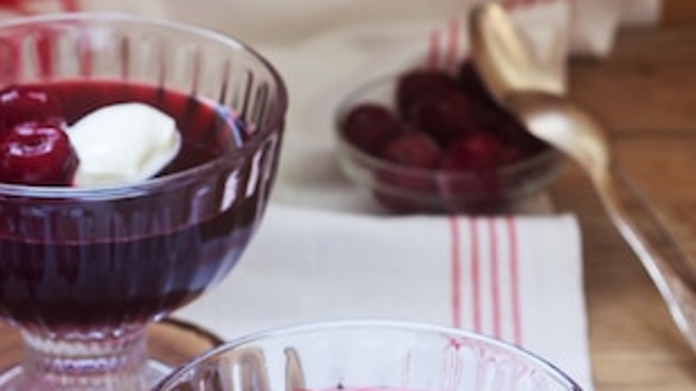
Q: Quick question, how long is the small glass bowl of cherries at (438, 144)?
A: 6.5 cm
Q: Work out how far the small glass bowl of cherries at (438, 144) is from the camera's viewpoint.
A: 98.1 cm
